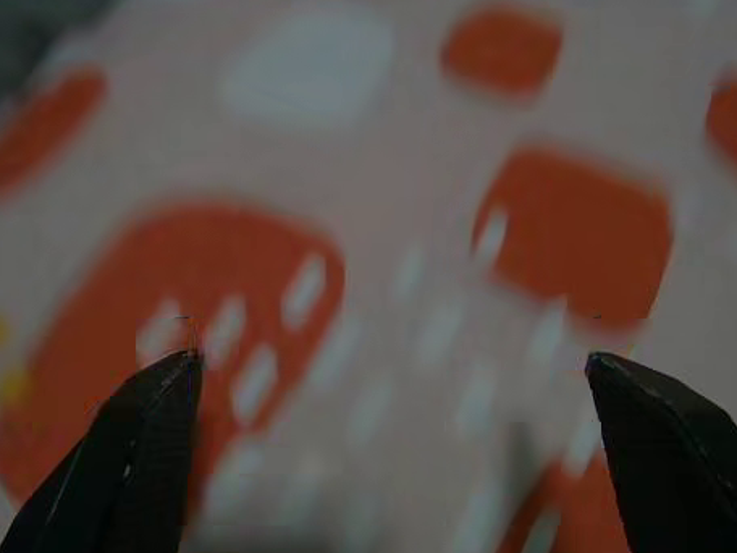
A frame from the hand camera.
front-most of the point at (635, 101), the point at (70, 261): the point at (70, 261)
the point at (267, 534) camera depth: 142 mm
estimated depth of the point at (262, 332): 161 mm
the point at (593, 47) camera distance: 222 mm
the point at (674, 464) depth value: 83 mm
the point at (217, 31) distance from viewpoint: 221 mm
